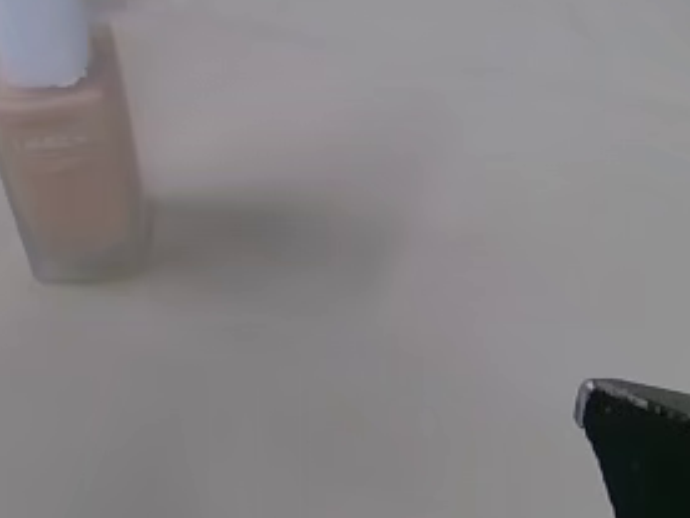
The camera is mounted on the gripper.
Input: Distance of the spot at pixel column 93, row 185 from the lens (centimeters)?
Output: About 23.6 centimeters.
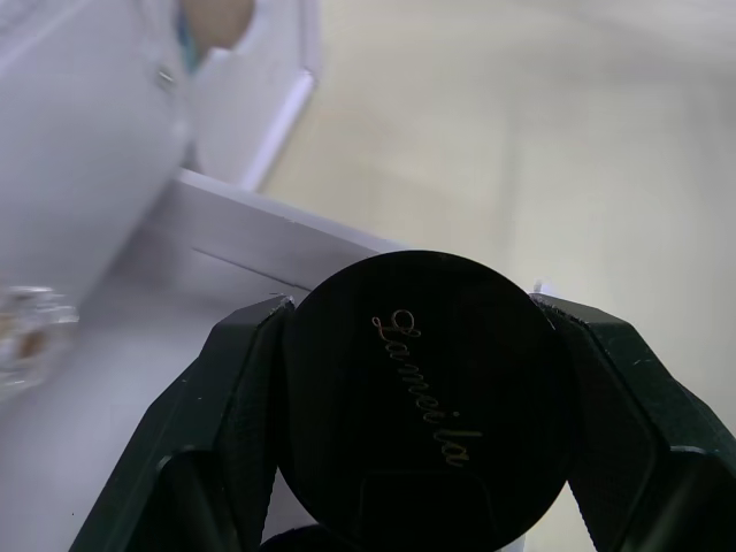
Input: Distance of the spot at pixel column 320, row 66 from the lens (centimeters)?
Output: About 24.2 centimeters.
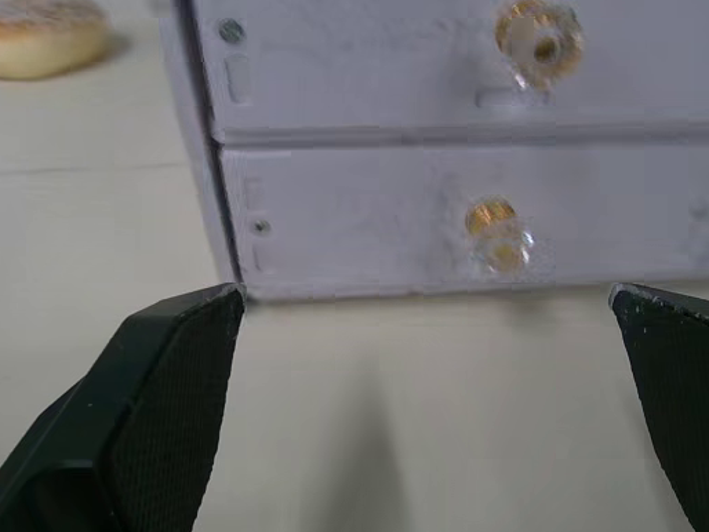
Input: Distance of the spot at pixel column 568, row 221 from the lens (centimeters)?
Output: About 15.9 centimeters.
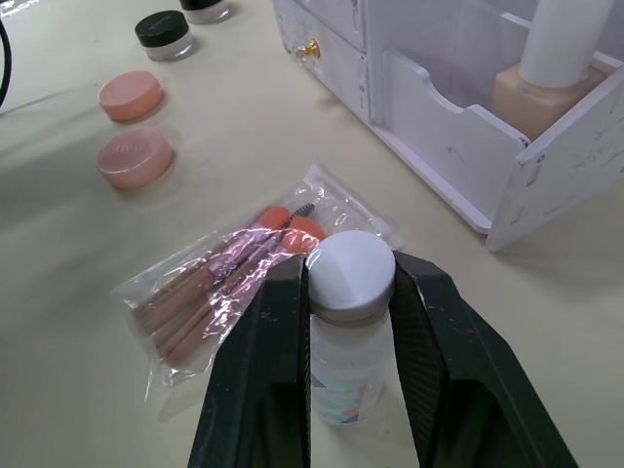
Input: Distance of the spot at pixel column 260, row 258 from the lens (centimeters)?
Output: About 20.6 centimeters.
